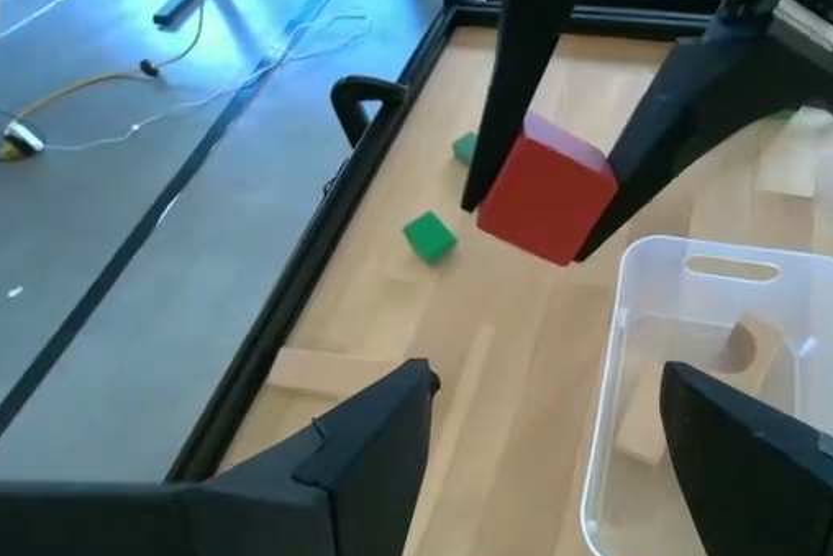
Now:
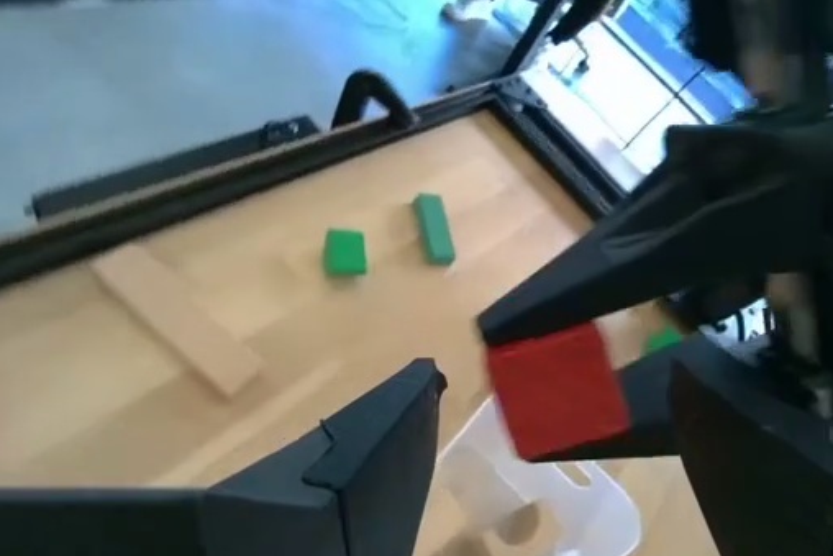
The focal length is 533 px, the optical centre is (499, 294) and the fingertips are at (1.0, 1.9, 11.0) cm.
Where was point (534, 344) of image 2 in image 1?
[500, 177]
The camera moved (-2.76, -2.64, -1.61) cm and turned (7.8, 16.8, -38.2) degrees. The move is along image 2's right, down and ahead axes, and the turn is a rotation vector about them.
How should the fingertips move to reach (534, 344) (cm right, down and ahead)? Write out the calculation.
Same point in image 1: (500, 177)
Lens distortion: small
With the camera's turn undone = (500, 177) rotated by (-7.8, -16.8, 38.2) degrees = (403, 220)
Shift in x = 403 − 534 = -131 px
Pixels from centre = 403 − 499 = -96 px
Depth = (focal length × move right − pixels from centre × move ahead) ÷ shift = (533 × (-2.76) − (-96) × (-1.61)) ÷ (-131) = (-1471.08 − 154.56) ÷ (-131) = -1625.64 ÷ (-131) = 12.4 cm
Right of the camera = (x − centre x) × depth ÷ focal length = (534 − 499) × 12.4 ÷ 533 = 0.8 cm
Down from the camera = (y − centre y) × depth ÷ focal length = (344 − 294) × 12.4 ÷ 533 = 1.2 cm
Offset = (right, down, depth) − fingertips = (0.8, 1.2, 12.4) − (1.0, 1.9, 11.0) = (-0.2, -0.7, 1.4) cm
Between the fingers? no
